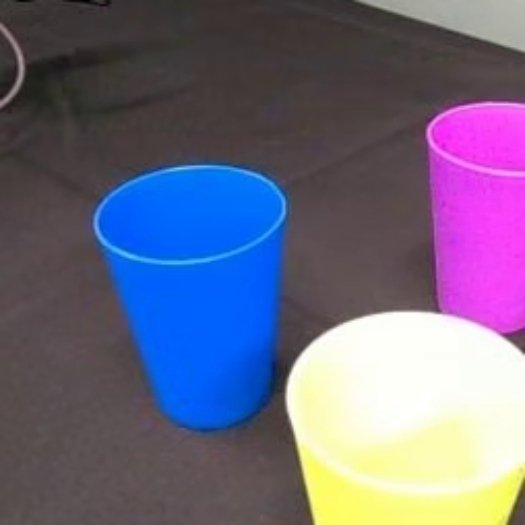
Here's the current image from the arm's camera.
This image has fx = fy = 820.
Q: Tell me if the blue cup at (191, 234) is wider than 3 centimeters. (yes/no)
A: Yes
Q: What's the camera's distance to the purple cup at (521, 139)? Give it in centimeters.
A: Approx. 34.6 centimeters
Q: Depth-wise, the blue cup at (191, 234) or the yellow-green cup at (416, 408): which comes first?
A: The yellow-green cup
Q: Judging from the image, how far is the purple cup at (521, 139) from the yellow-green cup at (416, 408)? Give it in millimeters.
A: Approx. 160 millimeters
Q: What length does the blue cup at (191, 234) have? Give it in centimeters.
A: Approx. 9.6 centimeters
